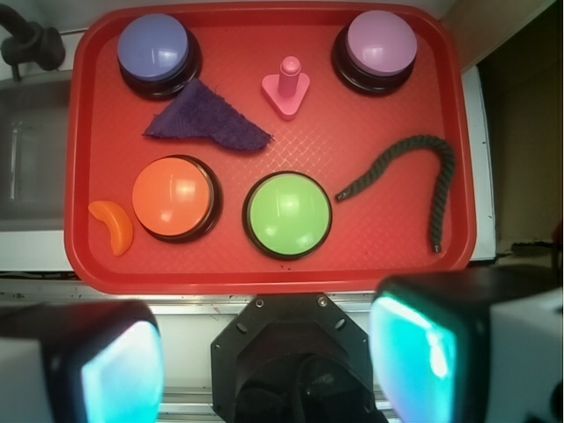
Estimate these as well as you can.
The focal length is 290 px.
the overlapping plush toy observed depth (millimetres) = not in frame
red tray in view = yes
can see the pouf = no
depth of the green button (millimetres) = 271
